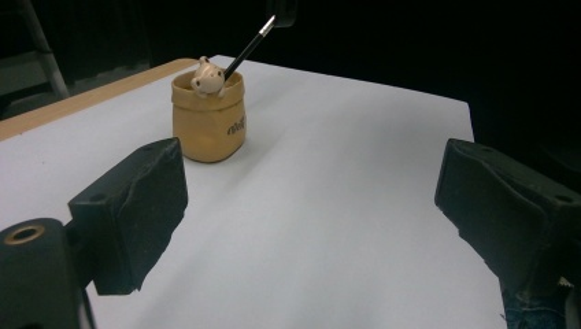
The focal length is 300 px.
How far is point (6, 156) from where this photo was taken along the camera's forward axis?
31.1cm

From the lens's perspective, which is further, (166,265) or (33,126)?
(33,126)

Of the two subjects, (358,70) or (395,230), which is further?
(358,70)

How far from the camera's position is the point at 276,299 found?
0.20m

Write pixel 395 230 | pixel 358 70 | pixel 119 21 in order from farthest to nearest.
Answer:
pixel 119 21, pixel 358 70, pixel 395 230

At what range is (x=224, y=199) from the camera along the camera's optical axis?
0.28 m

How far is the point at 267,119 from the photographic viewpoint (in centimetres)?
41.5

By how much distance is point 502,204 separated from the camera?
73 mm

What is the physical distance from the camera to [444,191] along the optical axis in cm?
9.3

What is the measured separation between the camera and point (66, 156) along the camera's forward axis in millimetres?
317

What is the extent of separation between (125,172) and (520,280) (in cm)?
9.9

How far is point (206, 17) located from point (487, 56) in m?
0.90

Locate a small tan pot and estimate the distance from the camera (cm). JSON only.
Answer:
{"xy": [208, 126], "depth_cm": 29.7}

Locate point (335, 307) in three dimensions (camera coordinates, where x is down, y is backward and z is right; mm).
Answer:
(94, -196, 29)

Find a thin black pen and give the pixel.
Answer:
(247, 52)

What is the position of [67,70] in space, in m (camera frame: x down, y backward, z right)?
(-0.621, -1.945, -1.470)

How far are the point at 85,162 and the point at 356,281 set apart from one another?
294 millimetres

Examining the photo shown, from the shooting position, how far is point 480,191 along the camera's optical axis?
0.08m

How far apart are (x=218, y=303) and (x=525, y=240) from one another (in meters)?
0.18
